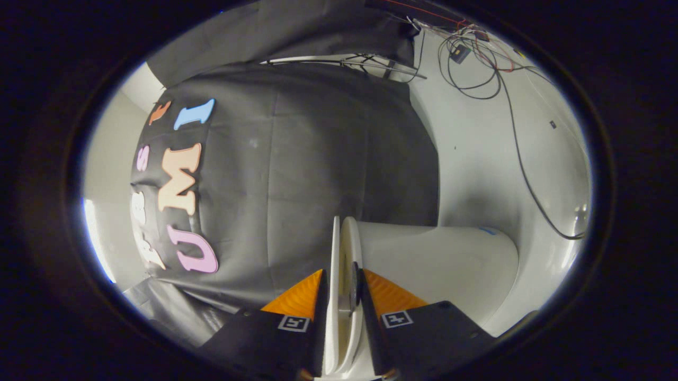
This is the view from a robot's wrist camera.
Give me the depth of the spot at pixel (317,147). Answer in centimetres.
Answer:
55.7 cm
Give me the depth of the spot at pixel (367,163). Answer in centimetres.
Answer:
57.5 cm
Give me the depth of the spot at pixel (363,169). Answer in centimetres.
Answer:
57.6 cm
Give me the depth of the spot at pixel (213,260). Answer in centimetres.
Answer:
54.3 cm
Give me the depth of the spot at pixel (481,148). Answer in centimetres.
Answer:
35.9 cm
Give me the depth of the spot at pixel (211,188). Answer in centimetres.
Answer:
55.8 cm
